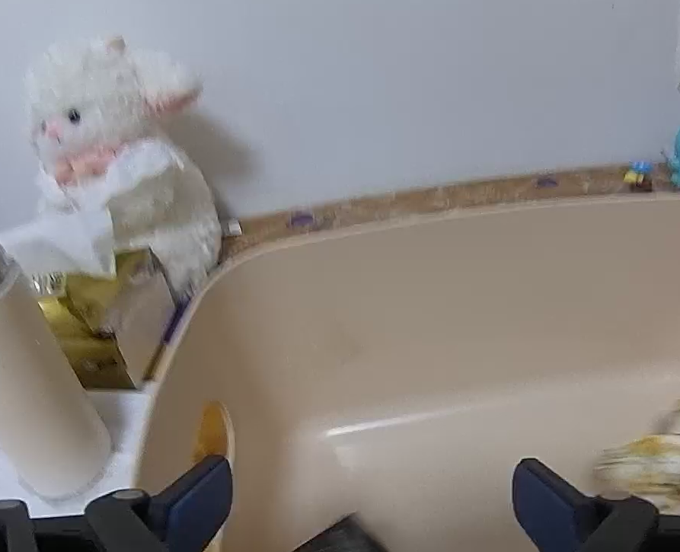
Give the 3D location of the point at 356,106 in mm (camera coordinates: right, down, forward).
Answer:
(15, -162, 526)

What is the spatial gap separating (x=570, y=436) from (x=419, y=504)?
8.9cm

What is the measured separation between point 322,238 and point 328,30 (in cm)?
30.7

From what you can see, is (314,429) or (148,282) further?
(148,282)

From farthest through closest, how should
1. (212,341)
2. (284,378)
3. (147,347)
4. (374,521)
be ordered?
(147,347) > (284,378) > (374,521) > (212,341)

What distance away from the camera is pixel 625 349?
0.949 ft

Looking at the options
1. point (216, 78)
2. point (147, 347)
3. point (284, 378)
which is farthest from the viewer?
point (216, 78)

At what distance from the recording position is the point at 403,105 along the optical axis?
0.528 m

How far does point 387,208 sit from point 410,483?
1.050ft

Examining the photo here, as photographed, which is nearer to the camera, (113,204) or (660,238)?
(660,238)

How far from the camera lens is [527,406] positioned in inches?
11.67

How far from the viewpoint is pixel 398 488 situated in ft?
0.894

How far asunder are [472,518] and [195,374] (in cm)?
14.6

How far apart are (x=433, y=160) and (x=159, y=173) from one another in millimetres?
274

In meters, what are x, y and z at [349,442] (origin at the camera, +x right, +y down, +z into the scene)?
(0.005, 0.091, 0.301)

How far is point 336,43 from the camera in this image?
19.39 inches

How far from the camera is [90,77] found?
0.396 metres

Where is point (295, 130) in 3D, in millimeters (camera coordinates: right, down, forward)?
(-43, -140, 534)

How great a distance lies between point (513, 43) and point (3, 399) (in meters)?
0.509

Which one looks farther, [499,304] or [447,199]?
[447,199]

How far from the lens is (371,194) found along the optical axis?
1.884ft

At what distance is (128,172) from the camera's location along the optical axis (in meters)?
0.407

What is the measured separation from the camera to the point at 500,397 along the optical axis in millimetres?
303
